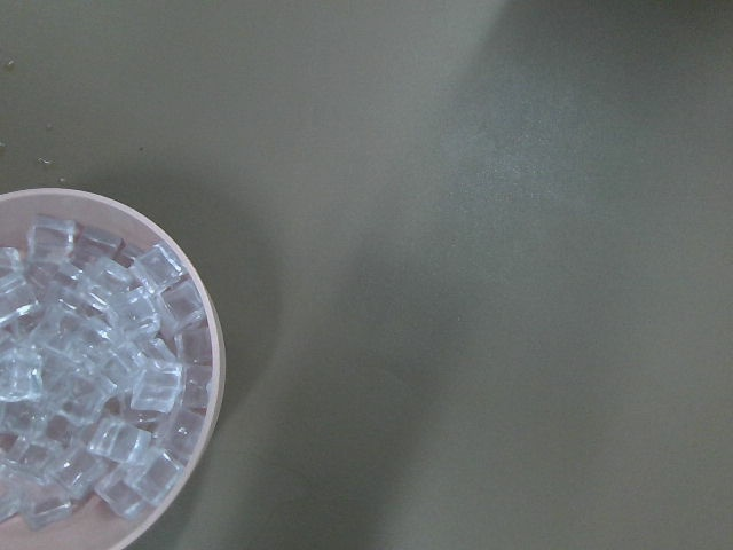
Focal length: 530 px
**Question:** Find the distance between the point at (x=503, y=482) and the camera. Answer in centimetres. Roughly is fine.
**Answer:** Close to 34 cm.

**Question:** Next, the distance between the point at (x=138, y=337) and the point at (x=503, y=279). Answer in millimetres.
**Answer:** Somewhere around 238 mm.

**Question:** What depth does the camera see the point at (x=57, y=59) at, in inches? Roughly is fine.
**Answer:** About 16 in.

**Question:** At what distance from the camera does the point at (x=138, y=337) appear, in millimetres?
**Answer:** About 312 mm.

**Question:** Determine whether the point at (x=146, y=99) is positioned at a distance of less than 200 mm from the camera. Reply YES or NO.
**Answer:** NO

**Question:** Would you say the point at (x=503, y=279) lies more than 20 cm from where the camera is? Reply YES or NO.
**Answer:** YES

